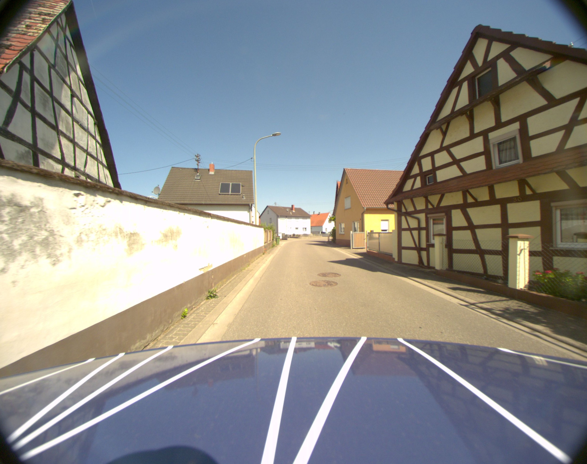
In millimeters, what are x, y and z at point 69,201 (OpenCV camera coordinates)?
(-1893, -276, 1732)

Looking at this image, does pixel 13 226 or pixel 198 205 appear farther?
pixel 198 205

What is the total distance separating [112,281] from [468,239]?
8.73m

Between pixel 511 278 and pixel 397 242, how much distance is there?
509 centimetres

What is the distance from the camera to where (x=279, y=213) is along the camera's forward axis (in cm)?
5683

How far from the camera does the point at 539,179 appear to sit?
187 inches

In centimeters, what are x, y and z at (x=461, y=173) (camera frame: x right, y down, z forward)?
(542, -198, 672)

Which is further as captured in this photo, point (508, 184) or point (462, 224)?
point (462, 224)

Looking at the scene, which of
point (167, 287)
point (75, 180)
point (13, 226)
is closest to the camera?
point (13, 226)

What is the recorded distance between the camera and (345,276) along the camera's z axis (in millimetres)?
7953

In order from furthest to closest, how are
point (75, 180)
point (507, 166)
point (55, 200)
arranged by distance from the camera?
1. point (75, 180)
2. point (507, 166)
3. point (55, 200)

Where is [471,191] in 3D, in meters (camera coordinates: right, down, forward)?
(5.23, -1.27, 6.08)

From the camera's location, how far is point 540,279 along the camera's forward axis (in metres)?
5.13

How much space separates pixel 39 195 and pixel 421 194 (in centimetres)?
968

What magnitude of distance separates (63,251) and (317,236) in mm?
60751

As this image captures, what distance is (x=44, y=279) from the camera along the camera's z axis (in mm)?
1584

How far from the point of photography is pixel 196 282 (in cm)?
415

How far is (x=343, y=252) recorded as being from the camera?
17507mm

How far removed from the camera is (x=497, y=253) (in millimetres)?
5918

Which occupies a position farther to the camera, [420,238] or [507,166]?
[420,238]

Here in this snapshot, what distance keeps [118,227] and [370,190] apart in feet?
66.3

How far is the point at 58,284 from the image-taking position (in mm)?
1678

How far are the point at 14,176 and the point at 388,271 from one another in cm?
1157
